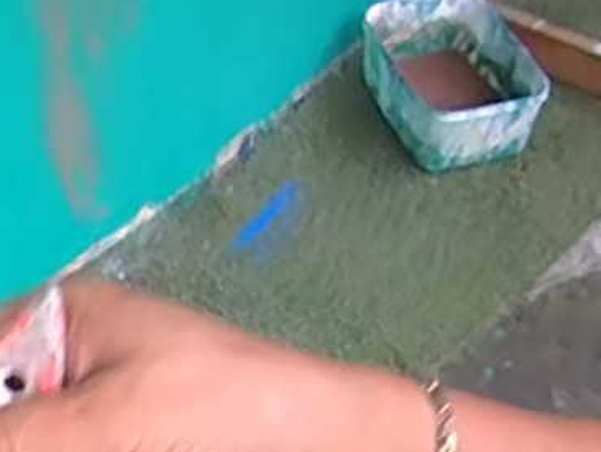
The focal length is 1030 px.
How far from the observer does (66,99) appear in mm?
872

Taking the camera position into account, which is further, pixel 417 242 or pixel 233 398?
pixel 417 242

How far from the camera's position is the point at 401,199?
1091 mm

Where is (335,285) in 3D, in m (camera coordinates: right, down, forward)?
(0.034, 0.057, 0.997)

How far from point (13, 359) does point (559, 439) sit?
169 mm

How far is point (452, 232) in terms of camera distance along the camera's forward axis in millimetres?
1059

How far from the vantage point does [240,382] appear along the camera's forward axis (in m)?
0.279

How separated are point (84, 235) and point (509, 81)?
1.713 feet

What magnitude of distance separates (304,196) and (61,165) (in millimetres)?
285

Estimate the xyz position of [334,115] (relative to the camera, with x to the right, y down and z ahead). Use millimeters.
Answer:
(38, -125, 1194)

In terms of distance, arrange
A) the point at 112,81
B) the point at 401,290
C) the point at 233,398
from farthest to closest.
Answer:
1. the point at 401,290
2. the point at 112,81
3. the point at 233,398

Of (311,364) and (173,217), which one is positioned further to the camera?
(173,217)

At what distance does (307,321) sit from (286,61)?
35.7 centimetres

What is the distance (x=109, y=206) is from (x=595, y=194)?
50.8 cm

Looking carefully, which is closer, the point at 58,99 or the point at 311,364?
the point at 311,364

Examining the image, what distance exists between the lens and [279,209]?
3.507 feet

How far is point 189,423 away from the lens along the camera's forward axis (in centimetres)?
26.7

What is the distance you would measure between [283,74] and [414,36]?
0.606 ft

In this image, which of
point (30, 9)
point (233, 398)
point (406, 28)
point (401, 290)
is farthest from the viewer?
point (406, 28)

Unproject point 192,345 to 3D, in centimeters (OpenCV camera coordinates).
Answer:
(-2.9, 3.3, 27.9)

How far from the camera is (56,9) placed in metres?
0.815

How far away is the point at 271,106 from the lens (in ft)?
3.842

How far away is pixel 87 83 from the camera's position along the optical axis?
88.5 centimetres
